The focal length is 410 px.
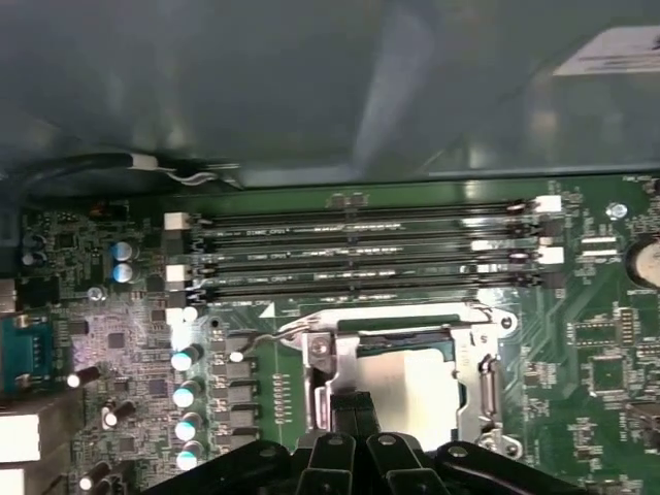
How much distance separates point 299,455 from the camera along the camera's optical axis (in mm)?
108

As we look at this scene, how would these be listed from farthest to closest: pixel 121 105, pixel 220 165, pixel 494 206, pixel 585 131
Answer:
pixel 494 206, pixel 220 165, pixel 585 131, pixel 121 105

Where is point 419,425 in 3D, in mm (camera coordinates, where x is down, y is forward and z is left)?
(72, 170, -38)

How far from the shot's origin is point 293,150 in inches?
5.24

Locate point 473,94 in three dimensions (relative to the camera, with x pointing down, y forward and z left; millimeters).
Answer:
(-34, 87, -31)

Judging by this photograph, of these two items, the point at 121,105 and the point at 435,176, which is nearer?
the point at 121,105

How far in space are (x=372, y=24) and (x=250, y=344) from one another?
13.9 centimetres

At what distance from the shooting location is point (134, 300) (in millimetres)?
175

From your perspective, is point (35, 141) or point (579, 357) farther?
point (579, 357)

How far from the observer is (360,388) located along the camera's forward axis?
0.169m

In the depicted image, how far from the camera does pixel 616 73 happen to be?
7.7cm

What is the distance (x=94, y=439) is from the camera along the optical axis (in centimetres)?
17.4

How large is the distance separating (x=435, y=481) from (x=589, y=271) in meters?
0.137

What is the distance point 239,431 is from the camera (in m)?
0.170

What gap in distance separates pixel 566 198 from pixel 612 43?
128mm

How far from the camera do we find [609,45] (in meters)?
0.066

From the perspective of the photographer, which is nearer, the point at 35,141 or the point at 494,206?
the point at 35,141

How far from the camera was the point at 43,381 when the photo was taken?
0.170 m

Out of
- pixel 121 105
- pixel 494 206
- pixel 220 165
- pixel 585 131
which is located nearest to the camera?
pixel 121 105

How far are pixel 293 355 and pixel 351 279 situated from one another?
41 millimetres

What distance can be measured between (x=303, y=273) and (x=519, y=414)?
0.370ft

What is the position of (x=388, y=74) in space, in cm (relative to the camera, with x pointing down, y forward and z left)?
(-3.4, 7.9, -1.2)

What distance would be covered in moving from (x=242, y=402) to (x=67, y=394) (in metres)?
0.071
